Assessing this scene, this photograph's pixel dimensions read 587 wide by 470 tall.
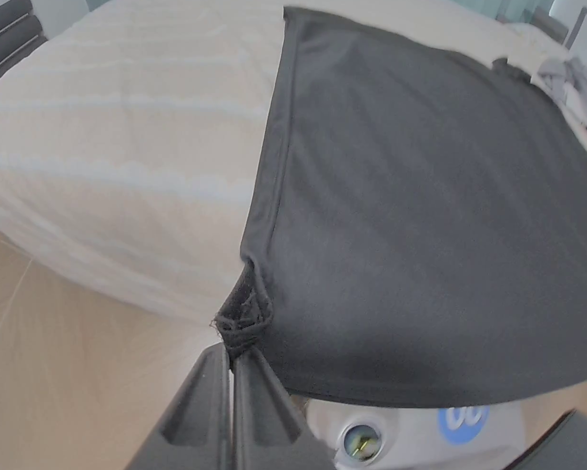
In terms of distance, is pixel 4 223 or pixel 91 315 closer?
pixel 4 223

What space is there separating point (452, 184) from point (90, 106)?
32.2 cm

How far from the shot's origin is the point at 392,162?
0.18m

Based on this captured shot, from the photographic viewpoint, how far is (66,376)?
1.207ft

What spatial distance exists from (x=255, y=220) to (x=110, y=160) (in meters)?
0.12

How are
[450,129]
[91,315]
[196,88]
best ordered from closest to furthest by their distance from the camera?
[196,88] < [450,129] < [91,315]

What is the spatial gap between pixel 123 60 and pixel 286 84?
0.660 ft

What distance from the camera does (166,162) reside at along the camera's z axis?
0.15m

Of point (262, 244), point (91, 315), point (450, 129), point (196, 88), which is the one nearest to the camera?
point (262, 244)

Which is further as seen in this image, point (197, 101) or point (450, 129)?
point (450, 129)

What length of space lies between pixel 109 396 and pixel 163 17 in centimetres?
75.5

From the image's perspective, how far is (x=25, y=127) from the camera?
0.14 meters

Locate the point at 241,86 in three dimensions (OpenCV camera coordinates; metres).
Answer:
(-0.041, -0.133, 0.195)

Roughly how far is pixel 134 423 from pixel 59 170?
1.738 feet

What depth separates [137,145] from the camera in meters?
0.15

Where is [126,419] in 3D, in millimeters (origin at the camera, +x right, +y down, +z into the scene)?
(-322, 403, 370)

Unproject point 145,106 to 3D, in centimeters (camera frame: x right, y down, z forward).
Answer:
(-12.2, -11.2, 16.8)

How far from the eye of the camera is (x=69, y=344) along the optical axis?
1.314 feet

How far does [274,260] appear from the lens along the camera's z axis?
0.465ft

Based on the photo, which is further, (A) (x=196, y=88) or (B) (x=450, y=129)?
(B) (x=450, y=129)

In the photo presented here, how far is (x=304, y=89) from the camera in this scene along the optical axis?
0.20 meters

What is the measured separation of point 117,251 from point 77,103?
6.16 inches

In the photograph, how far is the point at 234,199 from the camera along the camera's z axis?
15.3cm
